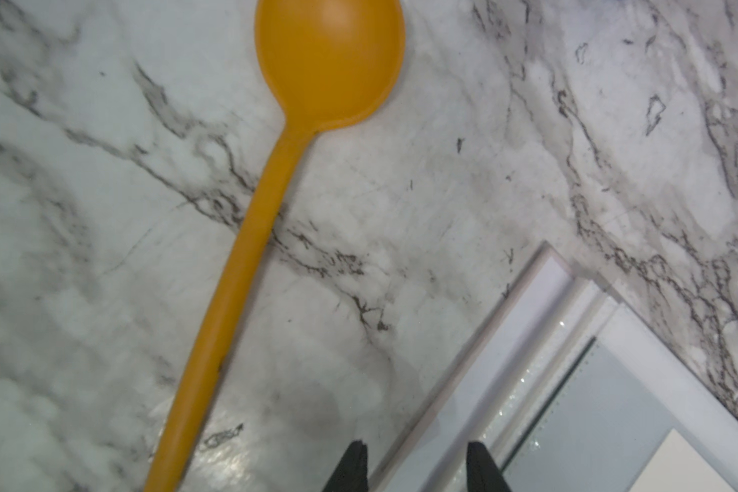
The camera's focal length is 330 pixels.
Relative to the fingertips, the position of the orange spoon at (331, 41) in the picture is higher.
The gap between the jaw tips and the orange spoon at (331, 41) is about 11.2cm.
